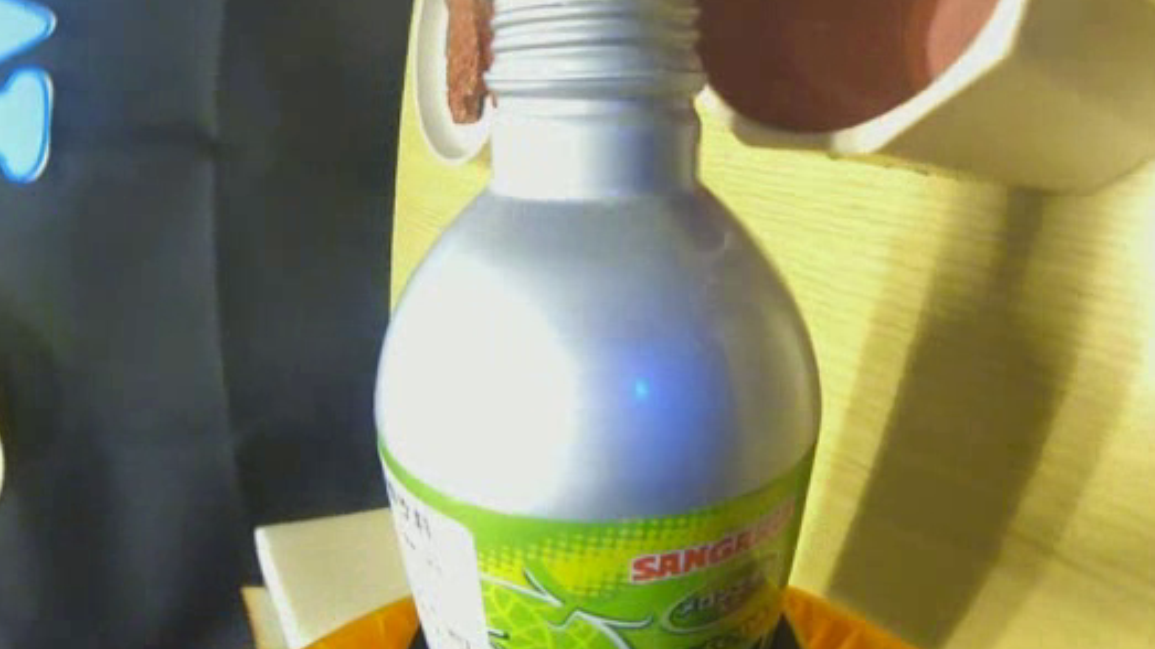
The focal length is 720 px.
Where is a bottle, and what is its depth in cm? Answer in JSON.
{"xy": [597, 369], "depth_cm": 7.9}
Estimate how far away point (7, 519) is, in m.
0.536
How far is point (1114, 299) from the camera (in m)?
0.158
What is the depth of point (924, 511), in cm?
21.4
